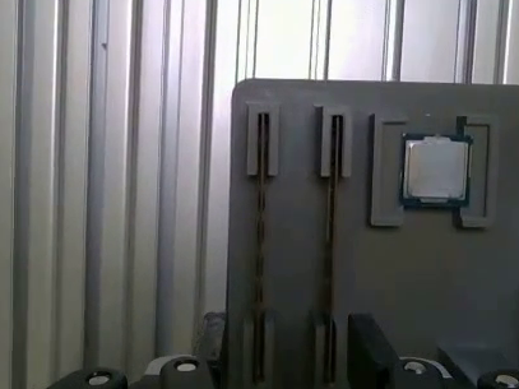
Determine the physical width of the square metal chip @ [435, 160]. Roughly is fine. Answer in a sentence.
A grasp on the square metal chip @ [435, 160] requires a jaw opening of about 0.03 metres.
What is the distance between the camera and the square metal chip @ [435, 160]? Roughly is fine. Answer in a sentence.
The depth of the square metal chip @ [435, 160] is 0.25 metres.
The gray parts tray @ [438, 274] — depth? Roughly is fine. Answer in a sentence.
The camera depth at the gray parts tray @ [438, 274] is 0.27 metres.
